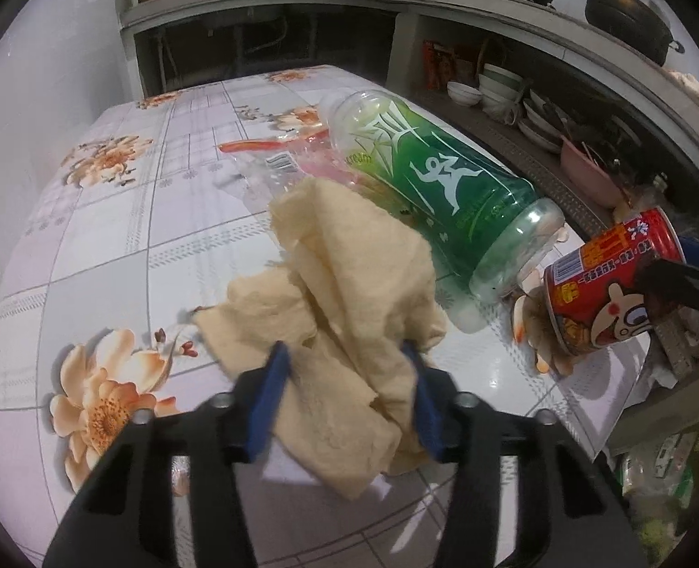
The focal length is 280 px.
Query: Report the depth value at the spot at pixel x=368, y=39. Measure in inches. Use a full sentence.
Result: In camera coordinates, the spot at pixel x=368, y=39 has a depth of 42.1 inches.
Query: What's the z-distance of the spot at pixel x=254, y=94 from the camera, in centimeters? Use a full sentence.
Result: The distance between the lens and the spot at pixel x=254, y=94 is 35.8 centimeters.
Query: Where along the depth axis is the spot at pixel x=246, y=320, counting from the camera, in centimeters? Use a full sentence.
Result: From the viewpoint of this photo, the spot at pixel x=246, y=320 is 12.1 centimeters away.
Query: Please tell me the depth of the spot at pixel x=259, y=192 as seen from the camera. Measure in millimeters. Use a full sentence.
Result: From where the picture was taken, the spot at pixel x=259, y=192 is about 199 millimeters away.
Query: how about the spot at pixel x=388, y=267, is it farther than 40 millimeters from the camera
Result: Yes
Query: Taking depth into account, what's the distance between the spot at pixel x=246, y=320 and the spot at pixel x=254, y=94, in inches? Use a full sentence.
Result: The direct distance between the spot at pixel x=246, y=320 and the spot at pixel x=254, y=94 works out to 16.2 inches.
